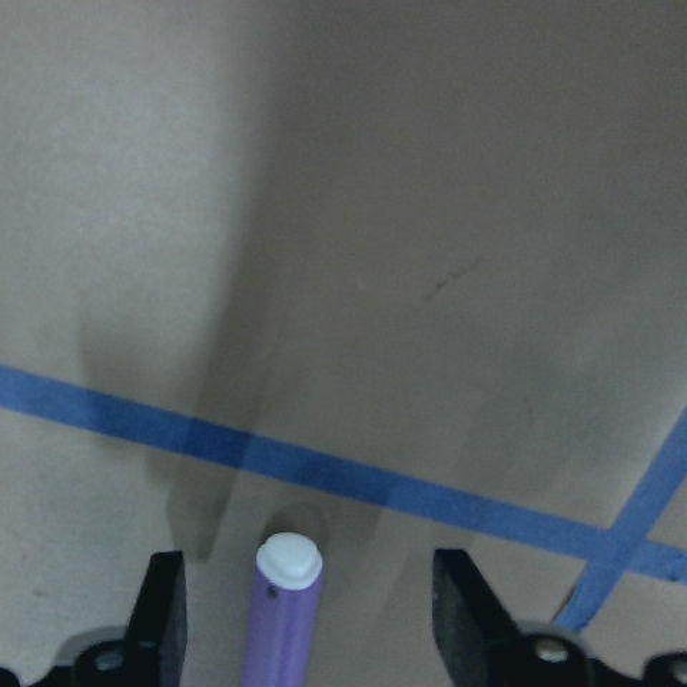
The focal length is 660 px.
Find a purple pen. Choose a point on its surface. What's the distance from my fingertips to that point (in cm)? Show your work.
Where the fingertips would meet: pixel (307, 584), depth ≈ 16.0 cm
Purple pen: pixel (288, 561), depth ≈ 15.1 cm
Forward = object depth - fingertip depth = 15.1 - 16.0 = -0.9 cm
Right of the fingertips ≈ -0.5 cm
Down from the fingertips ≈ -0.8 cm
Distance = √(forward² + right² + down²) = √((-0.9)² + (-0.5)² + (-0.8)²) = 1.3 cm
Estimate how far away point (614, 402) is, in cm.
14.8
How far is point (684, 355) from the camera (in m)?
0.144
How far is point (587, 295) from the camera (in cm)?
13.8
